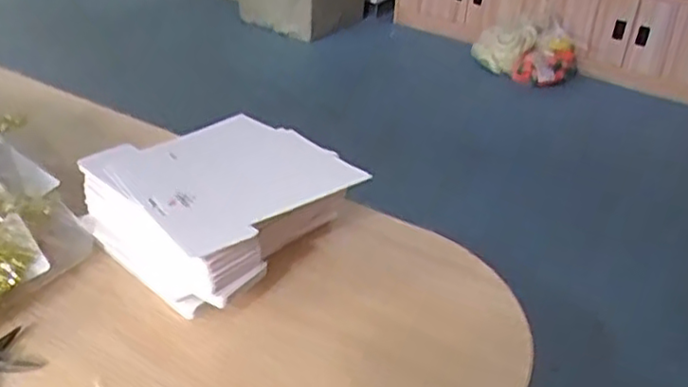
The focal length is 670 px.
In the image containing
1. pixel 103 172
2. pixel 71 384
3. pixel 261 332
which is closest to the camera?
pixel 71 384

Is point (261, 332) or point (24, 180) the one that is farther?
point (24, 180)

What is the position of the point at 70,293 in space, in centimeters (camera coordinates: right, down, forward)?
(-22.4, 8.2, 55.1)

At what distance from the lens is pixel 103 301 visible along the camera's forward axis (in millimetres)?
545

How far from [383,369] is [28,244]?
11.97 inches

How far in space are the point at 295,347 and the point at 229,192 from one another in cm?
19.0

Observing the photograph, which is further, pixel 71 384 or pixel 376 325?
pixel 376 325

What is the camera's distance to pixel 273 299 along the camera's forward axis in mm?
551

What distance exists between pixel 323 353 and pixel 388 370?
0.162 feet

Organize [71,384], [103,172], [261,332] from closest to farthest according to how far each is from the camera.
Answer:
[71,384]
[261,332]
[103,172]

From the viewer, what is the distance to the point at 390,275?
575mm

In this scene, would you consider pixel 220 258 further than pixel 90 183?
No

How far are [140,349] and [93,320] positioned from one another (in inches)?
2.10

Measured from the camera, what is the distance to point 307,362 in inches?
19.47

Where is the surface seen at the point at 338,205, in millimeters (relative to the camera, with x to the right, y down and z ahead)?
(-5, 11, 632)

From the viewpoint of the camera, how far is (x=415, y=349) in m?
0.511

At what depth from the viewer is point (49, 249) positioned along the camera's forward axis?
57.1cm

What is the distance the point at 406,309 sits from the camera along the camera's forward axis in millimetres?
539

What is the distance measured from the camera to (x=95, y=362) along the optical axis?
48.7 centimetres

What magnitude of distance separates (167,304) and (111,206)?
0.097 metres

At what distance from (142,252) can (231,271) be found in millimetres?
80

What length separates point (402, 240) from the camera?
2.052 ft

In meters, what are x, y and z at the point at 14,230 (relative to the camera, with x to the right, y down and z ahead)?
(-0.272, 0.031, 0.554)
